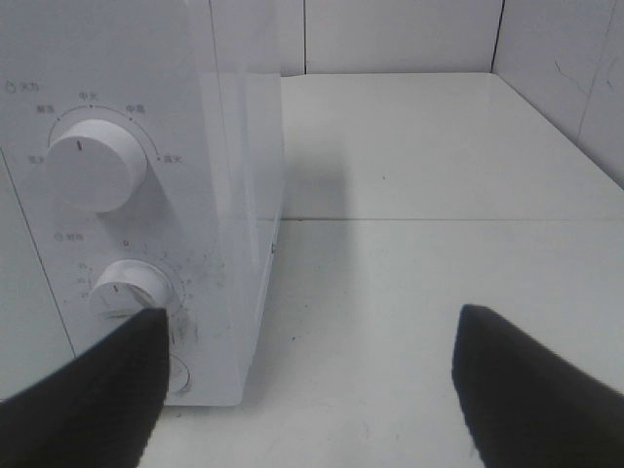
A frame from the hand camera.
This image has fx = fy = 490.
If I drew a straight line from the surface at (94, 252) to the surface at (387, 105), how long would it be (cm)? Just about 71.5 cm.
From the camera's point of view, how much farther is the surface at (387, 105) than the surface at (268, 119) (cm)? Approximately 48.3 cm.
Give the depth of the surface at (94, 252) relative to the camera. Answer in cm. I'd estimate 24.4 cm.
Estimate how far from the lens the surface at (117, 156) is. Answer in cm. 19.9 cm.
Estimate how far from the lens the surface at (522, 175) is. Answer in cm. Its depth is about 62.2 cm.
I want to know how far the surface at (130, 314) is from the camera. Answer in cm. It's roughly 24.1 cm from the lens.
Estimate depth: the surface at (455, 110). Answer in cm. I'd say 85.1 cm.
